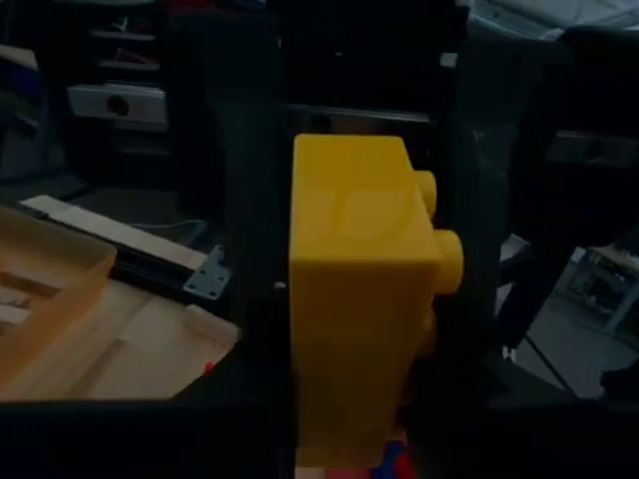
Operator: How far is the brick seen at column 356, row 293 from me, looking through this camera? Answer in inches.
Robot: 2.5 inches
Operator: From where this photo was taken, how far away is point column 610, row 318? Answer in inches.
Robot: 164.9 inches
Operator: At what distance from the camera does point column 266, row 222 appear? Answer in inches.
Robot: 3.3 inches
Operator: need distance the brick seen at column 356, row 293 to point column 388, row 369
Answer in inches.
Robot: 0.8 inches
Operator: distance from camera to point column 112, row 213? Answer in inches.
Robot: 108.5 inches
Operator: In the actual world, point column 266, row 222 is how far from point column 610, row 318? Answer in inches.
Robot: 198.7 inches
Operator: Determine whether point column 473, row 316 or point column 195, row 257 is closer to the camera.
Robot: point column 473, row 316
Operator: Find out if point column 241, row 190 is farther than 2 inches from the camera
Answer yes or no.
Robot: yes
